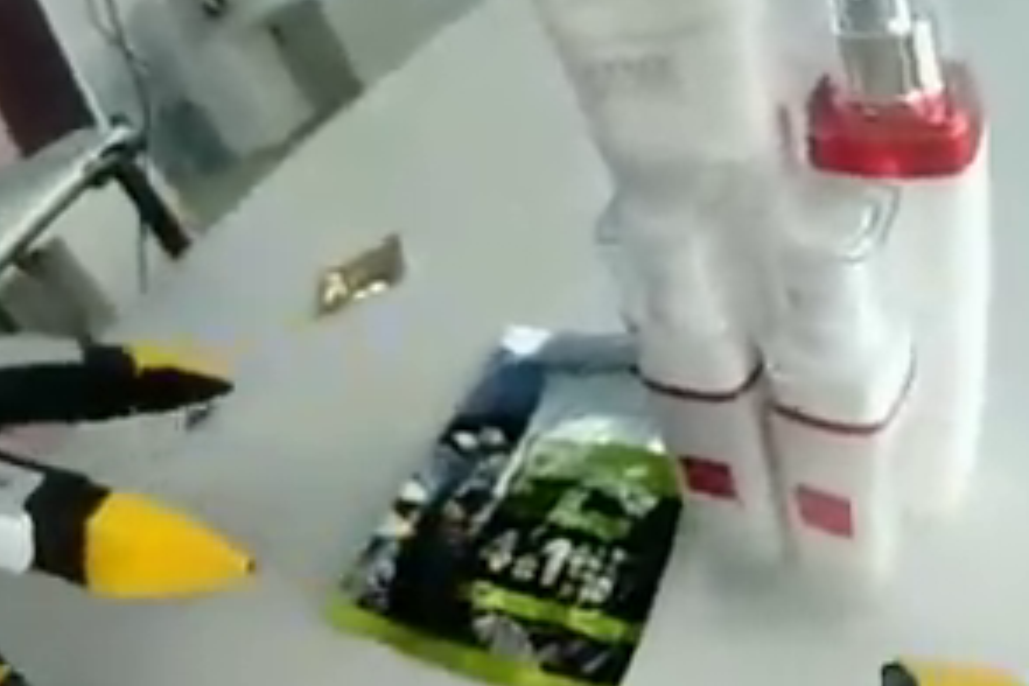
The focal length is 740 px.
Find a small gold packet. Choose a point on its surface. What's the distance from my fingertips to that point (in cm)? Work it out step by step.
Where the fingertips would meet: at (510, 659), depth ≈ 12.8 cm
Small gold packet: at (362, 274), depth ≈ 48.1 cm
Ahead = object depth - fingertip depth = 48.1 - 12.8 = 35.3 cm
Right of the fingertips ≈ -6.8 cm
Down from the fingertips ≈ -10.9 cm
Total distance = √(ahead² + right² + down²) = √(35.3² + (-6.8)² + (-10.9)²) = 37.6 cm
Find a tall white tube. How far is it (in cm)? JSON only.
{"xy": [642, 5], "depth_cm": 14.1}
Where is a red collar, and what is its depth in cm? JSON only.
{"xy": [897, 134], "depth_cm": 12.0}
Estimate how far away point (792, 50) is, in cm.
13.1
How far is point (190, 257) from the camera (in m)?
0.69
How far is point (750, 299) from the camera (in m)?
0.14
